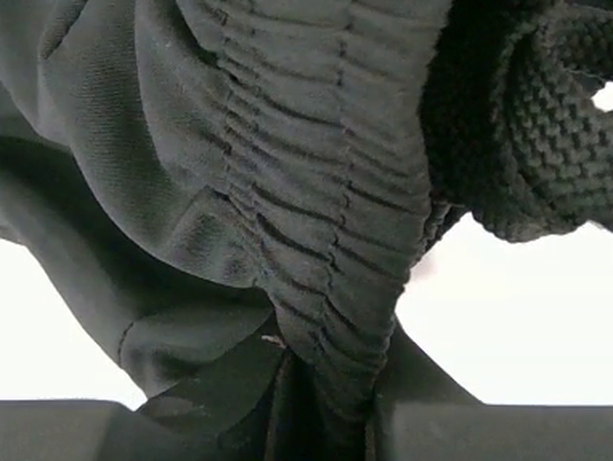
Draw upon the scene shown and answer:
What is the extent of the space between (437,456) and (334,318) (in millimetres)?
54

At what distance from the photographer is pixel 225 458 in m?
0.046

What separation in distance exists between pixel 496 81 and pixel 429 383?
4.3 centimetres

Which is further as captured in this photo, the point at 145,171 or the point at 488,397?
the point at 488,397

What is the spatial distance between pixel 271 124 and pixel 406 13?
25 mm

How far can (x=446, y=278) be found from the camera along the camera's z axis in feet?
0.621

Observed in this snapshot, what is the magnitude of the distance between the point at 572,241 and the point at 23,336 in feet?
0.895

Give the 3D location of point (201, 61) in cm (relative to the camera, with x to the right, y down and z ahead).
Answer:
(-1.6, -2.5, 9.5)

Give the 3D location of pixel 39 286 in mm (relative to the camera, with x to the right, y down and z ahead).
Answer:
(-122, 25, 301)

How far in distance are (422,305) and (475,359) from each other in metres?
0.024

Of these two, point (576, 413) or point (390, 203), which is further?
point (390, 203)

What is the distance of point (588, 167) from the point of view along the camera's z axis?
0.256 ft

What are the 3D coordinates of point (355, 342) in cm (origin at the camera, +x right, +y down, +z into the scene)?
(0.7, 1.5, 8.6)

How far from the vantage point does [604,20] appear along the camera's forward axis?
0.096 metres

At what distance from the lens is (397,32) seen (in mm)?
75

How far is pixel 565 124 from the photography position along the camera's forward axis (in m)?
0.081

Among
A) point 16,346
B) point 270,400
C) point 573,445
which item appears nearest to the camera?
point 573,445

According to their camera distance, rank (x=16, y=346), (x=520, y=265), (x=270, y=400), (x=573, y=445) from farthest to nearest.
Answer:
(x=16, y=346)
(x=520, y=265)
(x=270, y=400)
(x=573, y=445)

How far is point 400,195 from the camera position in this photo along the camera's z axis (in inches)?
3.25

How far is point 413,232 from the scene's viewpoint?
0.084 m

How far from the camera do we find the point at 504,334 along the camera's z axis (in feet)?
0.617

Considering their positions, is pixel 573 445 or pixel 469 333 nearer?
pixel 573 445
